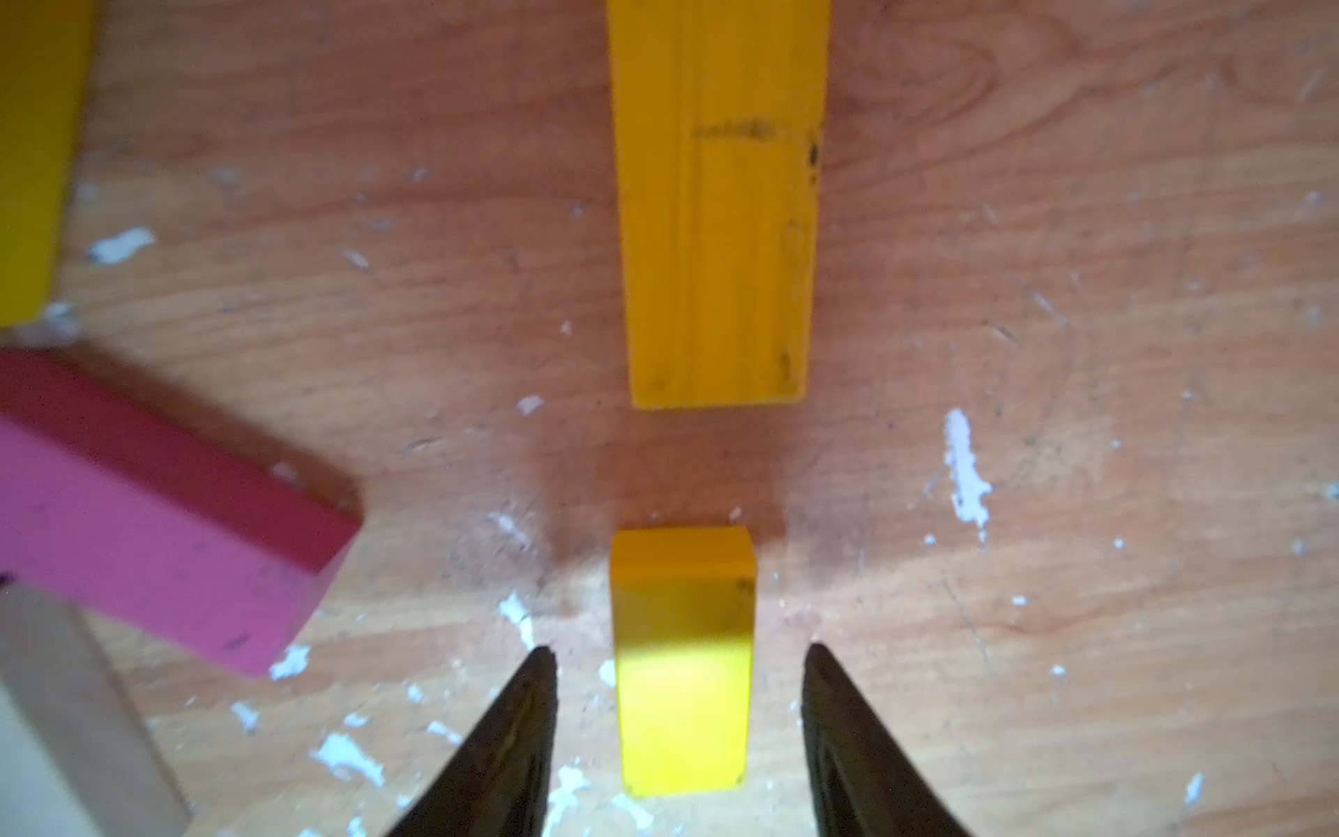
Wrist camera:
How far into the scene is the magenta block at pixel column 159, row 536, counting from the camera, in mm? 77 mm.
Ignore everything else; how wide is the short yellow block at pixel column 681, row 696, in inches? 1.1 in.
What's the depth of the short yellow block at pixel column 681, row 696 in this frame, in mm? 94 mm.
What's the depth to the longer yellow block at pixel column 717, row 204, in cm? 6.8 cm.
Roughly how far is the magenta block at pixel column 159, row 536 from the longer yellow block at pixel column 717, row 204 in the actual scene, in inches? 4.1 in.
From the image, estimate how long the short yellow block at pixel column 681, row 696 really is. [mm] 56 mm.
